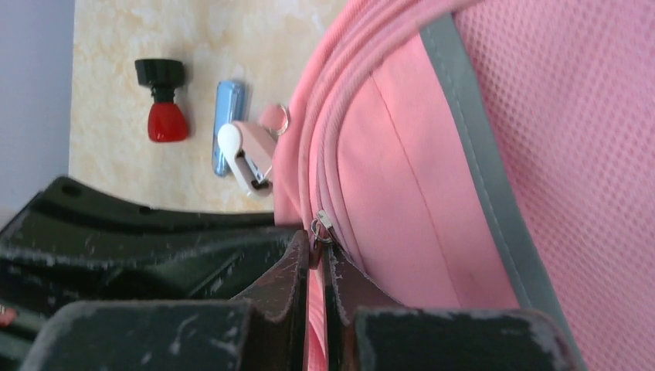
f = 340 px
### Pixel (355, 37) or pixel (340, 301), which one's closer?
pixel (340, 301)

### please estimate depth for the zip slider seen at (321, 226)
5 inches

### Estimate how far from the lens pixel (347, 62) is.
5 inches

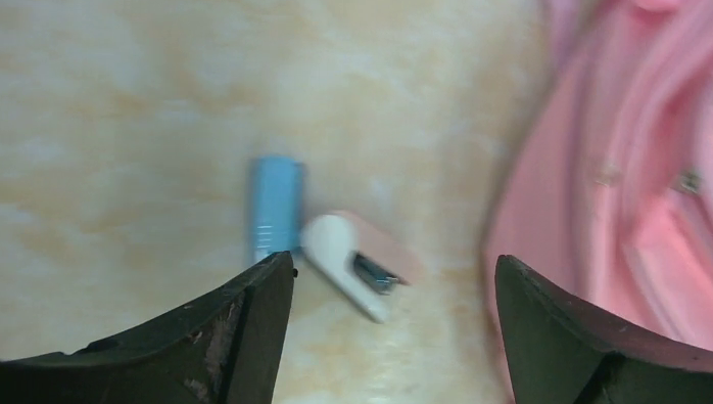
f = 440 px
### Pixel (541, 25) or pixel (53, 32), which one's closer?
pixel (53, 32)

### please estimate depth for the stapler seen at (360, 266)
9 inches

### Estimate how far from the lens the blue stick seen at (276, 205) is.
9 inches

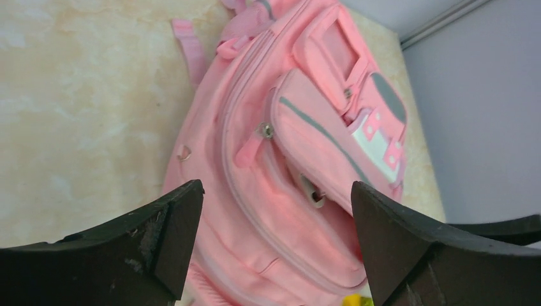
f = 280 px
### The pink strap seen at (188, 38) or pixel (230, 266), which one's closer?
pixel (230, 266)

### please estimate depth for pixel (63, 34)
11 inches

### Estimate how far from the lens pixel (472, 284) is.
2 inches

